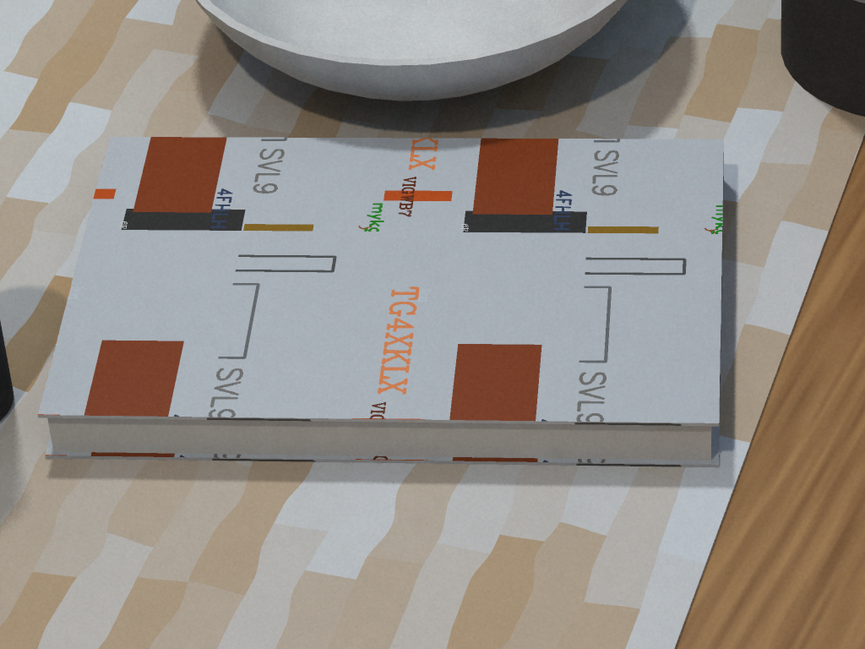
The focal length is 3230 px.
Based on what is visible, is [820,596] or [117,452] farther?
[117,452]

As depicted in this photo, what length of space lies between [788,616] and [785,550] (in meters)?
0.023

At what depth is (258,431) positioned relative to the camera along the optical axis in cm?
84.4

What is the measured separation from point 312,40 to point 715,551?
0.815 feet

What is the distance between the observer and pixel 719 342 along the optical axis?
0.851 m

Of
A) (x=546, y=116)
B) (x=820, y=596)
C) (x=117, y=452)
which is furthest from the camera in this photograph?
(x=546, y=116)

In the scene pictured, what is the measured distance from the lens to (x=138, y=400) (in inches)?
33.33

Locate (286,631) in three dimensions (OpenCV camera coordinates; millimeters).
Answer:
(-36, 76, 800)

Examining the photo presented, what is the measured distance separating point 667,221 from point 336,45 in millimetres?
144

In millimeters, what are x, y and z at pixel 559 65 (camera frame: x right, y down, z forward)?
(38, -78, 977)

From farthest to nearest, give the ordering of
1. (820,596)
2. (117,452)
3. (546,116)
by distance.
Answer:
(546,116), (117,452), (820,596)

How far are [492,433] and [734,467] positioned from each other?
0.207 ft

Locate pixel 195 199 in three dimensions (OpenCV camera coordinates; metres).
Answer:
(-0.067, -0.035, 0.911)

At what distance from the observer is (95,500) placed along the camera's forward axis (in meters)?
0.841

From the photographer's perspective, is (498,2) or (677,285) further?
(498,2)

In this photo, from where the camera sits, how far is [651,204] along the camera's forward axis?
2.945 feet

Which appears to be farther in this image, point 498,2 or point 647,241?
point 498,2

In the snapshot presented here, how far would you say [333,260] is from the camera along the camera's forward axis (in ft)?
2.908

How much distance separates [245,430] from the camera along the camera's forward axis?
0.844 metres

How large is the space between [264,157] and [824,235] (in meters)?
0.161

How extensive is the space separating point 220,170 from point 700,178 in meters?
0.136

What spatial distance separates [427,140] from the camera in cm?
92.6

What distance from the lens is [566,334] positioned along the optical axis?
85.7cm
